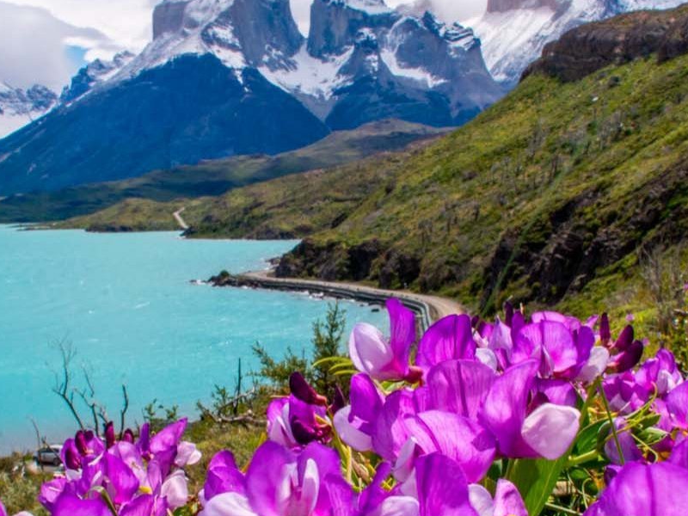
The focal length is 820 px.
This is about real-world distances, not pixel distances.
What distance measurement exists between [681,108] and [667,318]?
61.1 m

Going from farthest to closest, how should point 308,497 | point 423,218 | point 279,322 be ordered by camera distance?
point 423,218 > point 279,322 > point 308,497

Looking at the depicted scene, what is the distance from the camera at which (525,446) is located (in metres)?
0.83

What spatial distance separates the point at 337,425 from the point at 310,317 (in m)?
65.7

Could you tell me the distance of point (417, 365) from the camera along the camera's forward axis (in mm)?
1177

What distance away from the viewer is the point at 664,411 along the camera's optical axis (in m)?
1.28

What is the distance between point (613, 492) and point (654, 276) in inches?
274

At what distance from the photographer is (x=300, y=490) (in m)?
0.78

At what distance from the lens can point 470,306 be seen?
53070mm

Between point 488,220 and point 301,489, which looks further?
point 488,220

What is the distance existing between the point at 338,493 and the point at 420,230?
249 feet

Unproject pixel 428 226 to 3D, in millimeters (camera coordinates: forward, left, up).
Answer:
(76390, -7742, 2822)

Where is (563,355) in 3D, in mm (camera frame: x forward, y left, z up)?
(1154, -305, -137)

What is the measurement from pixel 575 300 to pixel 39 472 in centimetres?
3555

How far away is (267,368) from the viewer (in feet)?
46.6

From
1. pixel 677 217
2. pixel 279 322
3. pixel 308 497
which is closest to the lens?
pixel 308 497

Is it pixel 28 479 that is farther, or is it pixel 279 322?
pixel 279 322

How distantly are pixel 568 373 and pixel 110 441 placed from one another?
33.1 inches

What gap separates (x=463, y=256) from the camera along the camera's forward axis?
2566 inches

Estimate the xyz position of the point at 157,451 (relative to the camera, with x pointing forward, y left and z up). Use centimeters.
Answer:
(138, 32, -34)

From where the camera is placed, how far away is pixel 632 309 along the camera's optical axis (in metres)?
10.5

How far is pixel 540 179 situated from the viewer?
72.9 m
